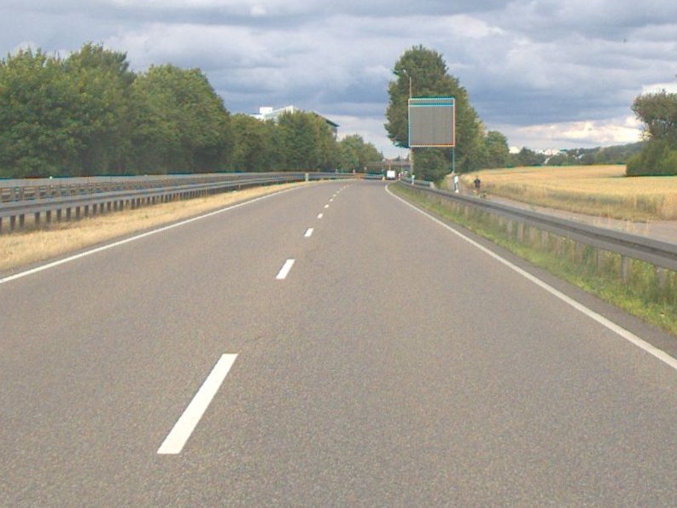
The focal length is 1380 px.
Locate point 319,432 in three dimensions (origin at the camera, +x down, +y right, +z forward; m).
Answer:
(1.00, -0.11, 8.26)

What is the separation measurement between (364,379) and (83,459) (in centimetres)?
320

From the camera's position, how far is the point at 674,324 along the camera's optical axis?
45.2 ft

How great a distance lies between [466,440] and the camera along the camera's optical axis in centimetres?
792

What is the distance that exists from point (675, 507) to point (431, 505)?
113 centimetres

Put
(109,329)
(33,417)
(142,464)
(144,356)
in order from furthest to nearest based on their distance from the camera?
(109,329) → (144,356) → (33,417) → (142,464)

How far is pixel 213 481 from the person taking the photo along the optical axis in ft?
22.6

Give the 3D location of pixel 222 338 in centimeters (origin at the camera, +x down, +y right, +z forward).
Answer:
(73, -105, 1262)

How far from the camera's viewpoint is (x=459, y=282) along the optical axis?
62.9 ft

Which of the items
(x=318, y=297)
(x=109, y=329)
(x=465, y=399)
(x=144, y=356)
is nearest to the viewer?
(x=465, y=399)

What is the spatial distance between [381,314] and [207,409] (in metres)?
6.08

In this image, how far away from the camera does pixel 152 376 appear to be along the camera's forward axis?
34.0 feet

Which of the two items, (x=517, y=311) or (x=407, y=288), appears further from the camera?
(x=407, y=288)

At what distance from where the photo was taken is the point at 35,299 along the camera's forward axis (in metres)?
16.3

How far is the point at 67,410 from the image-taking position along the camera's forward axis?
8.79 m

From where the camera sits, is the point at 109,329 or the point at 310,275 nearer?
the point at 109,329

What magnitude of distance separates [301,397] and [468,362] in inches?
83.3

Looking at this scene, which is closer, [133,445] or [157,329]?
[133,445]

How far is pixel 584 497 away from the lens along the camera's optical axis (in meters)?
6.58

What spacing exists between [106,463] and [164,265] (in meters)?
14.6

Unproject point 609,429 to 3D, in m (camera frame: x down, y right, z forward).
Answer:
(1.00, 1.63, 8.29)

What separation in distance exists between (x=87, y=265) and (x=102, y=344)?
957 cm

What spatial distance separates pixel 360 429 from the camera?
8.23m
